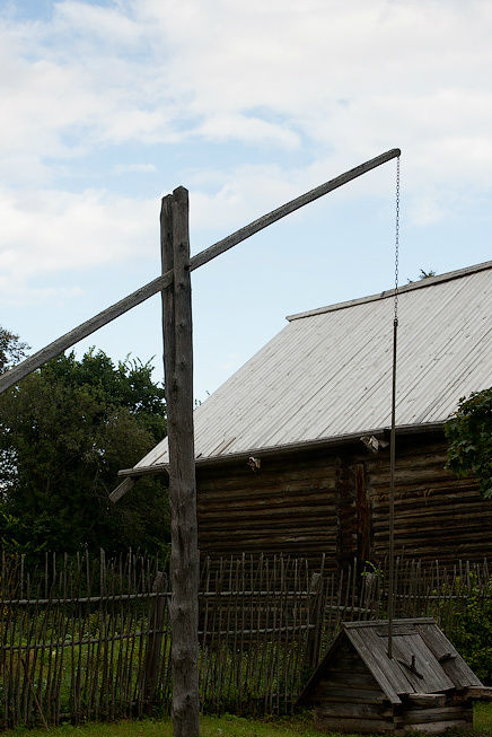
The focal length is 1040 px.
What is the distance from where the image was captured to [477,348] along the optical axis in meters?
19.5

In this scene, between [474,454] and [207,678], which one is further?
[207,678]

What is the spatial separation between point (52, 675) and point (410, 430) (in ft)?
26.8

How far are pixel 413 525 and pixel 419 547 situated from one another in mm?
421

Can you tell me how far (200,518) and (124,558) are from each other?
60.6 feet

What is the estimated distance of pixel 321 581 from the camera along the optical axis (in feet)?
43.6

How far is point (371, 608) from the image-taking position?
547 inches

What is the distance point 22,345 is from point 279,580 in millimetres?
25285

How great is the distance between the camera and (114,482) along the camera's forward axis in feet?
137

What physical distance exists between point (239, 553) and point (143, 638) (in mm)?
9521

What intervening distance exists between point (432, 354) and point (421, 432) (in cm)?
254

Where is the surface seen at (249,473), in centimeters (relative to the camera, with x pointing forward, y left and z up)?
(2128, -8, -215)

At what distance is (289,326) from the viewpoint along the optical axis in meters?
27.1

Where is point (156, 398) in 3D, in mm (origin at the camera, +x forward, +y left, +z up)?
(51710, 4464, -1520)

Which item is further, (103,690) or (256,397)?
(256,397)

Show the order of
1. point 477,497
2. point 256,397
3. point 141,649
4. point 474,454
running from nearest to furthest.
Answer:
point 474,454
point 141,649
point 477,497
point 256,397

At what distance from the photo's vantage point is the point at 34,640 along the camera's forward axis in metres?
10.7

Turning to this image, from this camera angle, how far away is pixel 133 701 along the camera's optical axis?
38.3ft

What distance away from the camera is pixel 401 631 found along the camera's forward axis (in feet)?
39.0

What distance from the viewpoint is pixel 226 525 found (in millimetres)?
21532

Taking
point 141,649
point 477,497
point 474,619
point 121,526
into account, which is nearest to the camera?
point 141,649

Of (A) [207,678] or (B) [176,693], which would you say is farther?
(A) [207,678]

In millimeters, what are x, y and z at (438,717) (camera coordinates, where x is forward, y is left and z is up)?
(11350, -2097, -3802)
